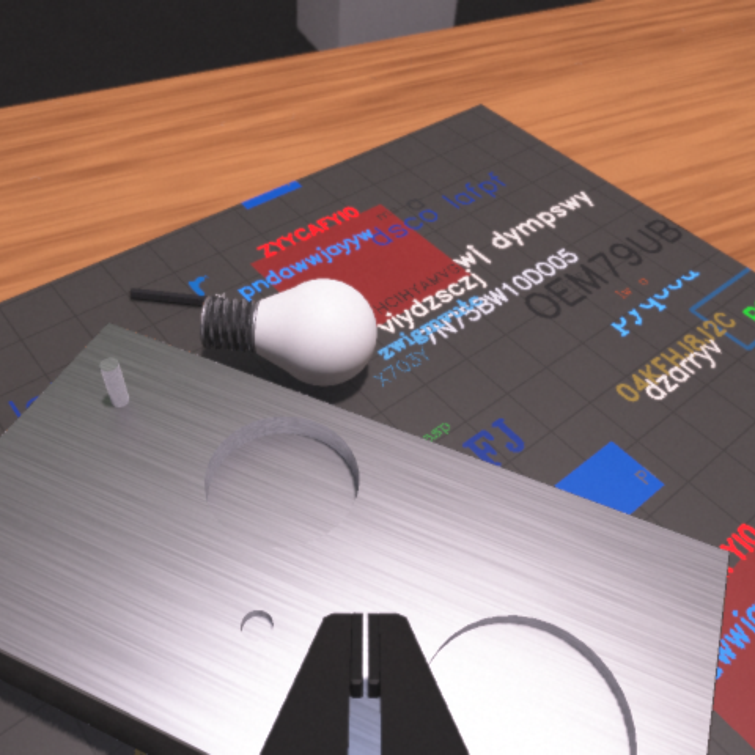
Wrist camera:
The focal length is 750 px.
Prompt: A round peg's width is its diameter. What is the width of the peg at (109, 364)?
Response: 0.2 in

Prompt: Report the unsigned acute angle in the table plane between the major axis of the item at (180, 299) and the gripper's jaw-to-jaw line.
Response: 6°

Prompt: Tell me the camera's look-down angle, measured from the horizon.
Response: 49°

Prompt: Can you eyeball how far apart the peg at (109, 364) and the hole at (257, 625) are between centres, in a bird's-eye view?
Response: 2.8 in

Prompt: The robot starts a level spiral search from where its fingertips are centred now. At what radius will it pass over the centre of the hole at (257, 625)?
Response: 0.9 in

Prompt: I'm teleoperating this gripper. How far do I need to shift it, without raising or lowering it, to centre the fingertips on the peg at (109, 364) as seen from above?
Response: 3.6 in

